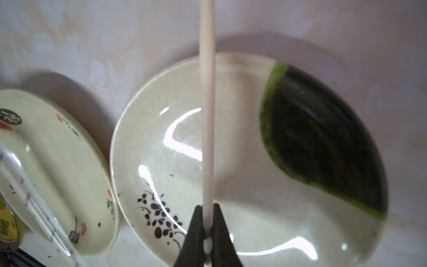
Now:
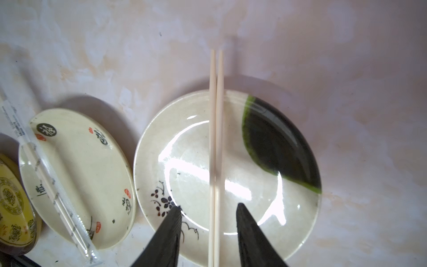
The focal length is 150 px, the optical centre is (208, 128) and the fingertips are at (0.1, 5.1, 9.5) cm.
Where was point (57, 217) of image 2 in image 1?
[33, 219]
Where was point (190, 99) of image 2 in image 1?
[181, 72]
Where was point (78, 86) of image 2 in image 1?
[38, 59]
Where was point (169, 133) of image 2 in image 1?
[156, 122]
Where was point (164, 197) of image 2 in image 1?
[154, 203]
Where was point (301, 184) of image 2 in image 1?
[350, 201]
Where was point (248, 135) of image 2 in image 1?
[269, 127]
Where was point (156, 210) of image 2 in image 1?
[145, 219]
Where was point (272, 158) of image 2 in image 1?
[303, 160]
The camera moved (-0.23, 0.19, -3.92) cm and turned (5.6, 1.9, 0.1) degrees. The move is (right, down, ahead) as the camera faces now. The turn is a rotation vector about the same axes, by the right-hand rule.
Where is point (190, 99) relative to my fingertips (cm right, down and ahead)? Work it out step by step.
In image 1: (181, 72)
Lens distortion: small
Without the rotation = (181, 72) rotated by (-5.6, -1.9, -0.1) degrees = (177, 88)
Parallax in x = 177 − 190 = -13 px
Pixels from centre = 177 − 208 = -31 px
Depth = (focal length × move right − pixels from centre × move ahead) / parallax = (150 × (-0.23) − (-31) × (-3.92)) / (-13) = (-34.5 − 121.52) / (-13) = -156.02 / (-13) = 12.0 cm
Right of the camera = (x − centre x) × depth / focal length = (190 − 208) × 12.0 / 150 = -1.4 cm
Down from the camera = (y − centre y) × depth / focal length = (99 − 128) × 12.0 / 150 = -2.3 cm
From the fingertips = (right, down, depth) − fingertips = (-1.4, -2.3, 12.0) − (0.1, 5.1, 9.5) = (-1.5, -7.4, 2.5) cm
Between the fingers? no
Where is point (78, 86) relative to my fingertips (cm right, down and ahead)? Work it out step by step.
In image 1: (38, 59)
Lens distortion: small
Without the rotation = (38, 59) rotated by (-5.6, -1.9, -0.1) degrees = (33, 74)
Parallax in x = 33 − 78 = -45 px
Pixels from centre = 33 − 208 = -175 px
Depth = (focal length × move right − pixels from centre × move ahead) / parallax = (150 × (-0.23) − (-175) × (-3.92)) / (-45) = (-34.5 − 686) / (-45) = -720.5 / (-45) = 16.0 cm
Right of the camera ≈ -13.9 cm
Down from the camera ≈ -4.1 cm
From the fingertips = (right, down, depth) − fingertips = (-13.9, -4.1, 16.0) − (0.1, 5.1, 9.5) = (-14.0, -9.2, 6.5) cm
Between the fingers? no
